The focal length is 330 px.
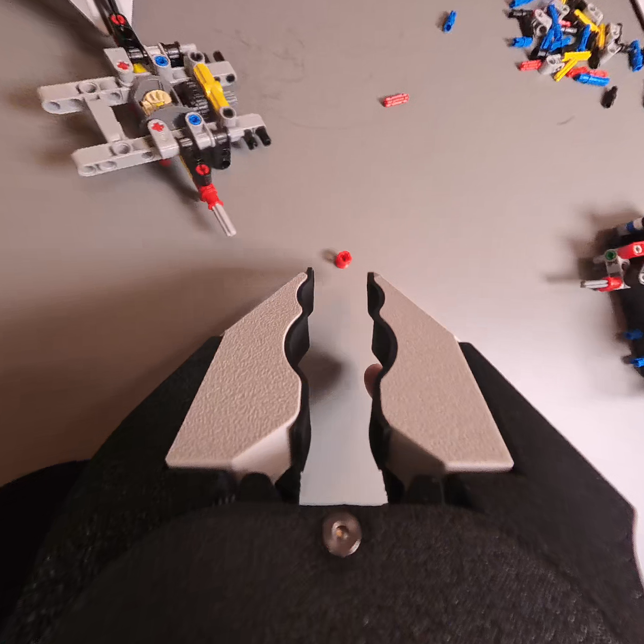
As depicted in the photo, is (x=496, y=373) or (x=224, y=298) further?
(x=224, y=298)

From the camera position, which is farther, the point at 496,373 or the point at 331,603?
the point at 496,373

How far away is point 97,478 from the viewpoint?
2.56 inches

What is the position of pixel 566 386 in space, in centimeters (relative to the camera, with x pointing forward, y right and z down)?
(18.1, 14.1, 3.7)

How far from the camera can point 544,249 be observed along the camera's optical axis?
0.622 feet

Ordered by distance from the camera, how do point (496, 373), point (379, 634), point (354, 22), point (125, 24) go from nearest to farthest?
point (379, 634) → point (496, 373) → point (125, 24) → point (354, 22)

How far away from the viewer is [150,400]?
0.079 meters

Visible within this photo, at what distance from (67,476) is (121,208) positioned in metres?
0.119

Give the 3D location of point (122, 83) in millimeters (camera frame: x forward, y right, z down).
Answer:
(147, -89, -108)

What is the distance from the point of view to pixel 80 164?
0.465ft

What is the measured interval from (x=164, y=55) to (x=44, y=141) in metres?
0.072

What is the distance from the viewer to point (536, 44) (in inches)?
8.20

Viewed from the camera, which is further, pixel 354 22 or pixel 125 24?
pixel 354 22

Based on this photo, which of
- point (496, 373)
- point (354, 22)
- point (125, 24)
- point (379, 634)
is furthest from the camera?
point (354, 22)

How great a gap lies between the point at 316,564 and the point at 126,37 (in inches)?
8.44

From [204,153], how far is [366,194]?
0.279ft

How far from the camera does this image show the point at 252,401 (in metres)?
0.077

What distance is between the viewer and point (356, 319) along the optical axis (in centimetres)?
17.1

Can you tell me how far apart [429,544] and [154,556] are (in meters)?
0.040

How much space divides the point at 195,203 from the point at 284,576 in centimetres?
16.5

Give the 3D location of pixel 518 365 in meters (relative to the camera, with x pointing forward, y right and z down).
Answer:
(0.179, 0.112, 0.024)

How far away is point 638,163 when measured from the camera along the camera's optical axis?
20.7 centimetres

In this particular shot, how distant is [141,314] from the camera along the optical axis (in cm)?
15.9
